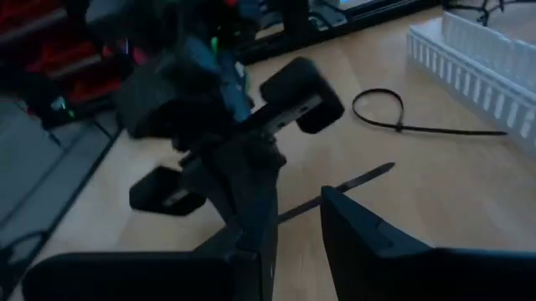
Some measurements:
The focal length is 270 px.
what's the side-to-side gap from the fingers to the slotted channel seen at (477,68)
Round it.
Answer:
18 cm right.
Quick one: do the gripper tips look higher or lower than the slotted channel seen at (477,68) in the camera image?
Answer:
Lower.
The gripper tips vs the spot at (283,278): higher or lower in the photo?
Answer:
Higher.
